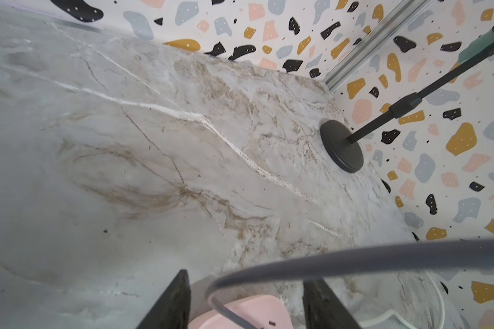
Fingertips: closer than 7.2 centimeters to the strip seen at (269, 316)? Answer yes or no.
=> no
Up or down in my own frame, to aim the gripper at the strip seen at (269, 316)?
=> down
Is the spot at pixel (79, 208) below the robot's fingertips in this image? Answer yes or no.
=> no
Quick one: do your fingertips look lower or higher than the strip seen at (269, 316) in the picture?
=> higher
